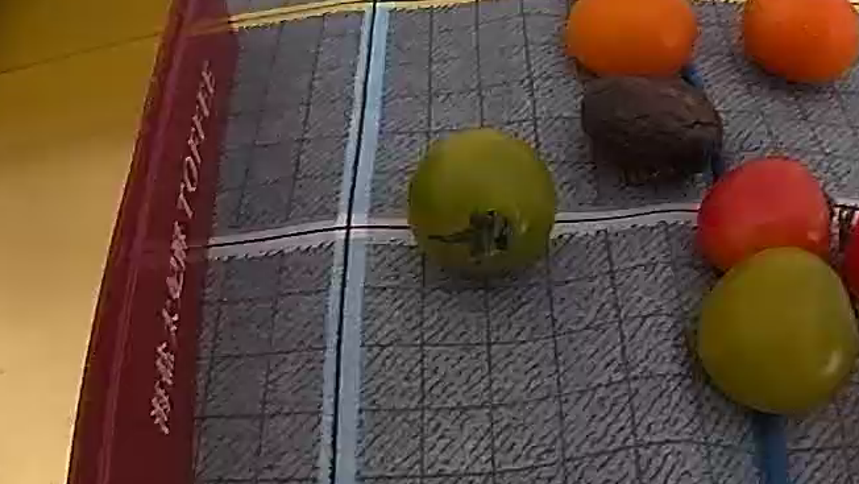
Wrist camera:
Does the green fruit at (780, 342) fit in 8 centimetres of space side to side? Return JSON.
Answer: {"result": true}
